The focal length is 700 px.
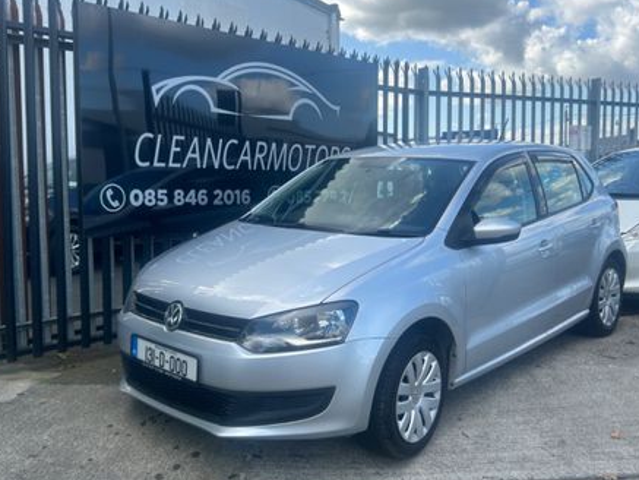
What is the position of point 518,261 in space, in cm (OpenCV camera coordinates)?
(123, 13, 444)

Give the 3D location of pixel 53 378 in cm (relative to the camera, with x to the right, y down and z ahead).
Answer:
(-181, 94, 470)

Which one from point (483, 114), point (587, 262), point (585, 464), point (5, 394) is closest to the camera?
point (585, 464)

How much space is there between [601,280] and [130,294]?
3747 mm

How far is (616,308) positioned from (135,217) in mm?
3979

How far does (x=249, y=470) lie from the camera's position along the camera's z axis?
137 inches

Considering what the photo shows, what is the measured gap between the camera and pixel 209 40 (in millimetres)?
5792

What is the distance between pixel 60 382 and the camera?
4616 mm

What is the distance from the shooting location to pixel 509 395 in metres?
4.54

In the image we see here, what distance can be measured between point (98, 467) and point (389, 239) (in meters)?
1.90

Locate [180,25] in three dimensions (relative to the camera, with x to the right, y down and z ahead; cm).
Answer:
(-110, -170, 554)

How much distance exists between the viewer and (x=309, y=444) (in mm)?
3757

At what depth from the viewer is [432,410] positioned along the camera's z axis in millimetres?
3692

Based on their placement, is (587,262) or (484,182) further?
(587,262)

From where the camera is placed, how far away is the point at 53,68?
16.1 feet

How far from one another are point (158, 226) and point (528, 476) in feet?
10.9

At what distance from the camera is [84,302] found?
5.22 meters

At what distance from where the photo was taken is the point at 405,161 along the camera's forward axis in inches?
184

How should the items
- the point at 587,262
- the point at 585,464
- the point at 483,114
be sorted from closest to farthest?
the point at 585,464 → the point at 587,262 → the point at 483,114

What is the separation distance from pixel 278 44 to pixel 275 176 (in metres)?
1.20

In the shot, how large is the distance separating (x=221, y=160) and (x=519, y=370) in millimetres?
2922

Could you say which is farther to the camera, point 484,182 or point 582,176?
point 582,176

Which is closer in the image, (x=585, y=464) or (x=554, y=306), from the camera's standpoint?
(x=585, y=464)
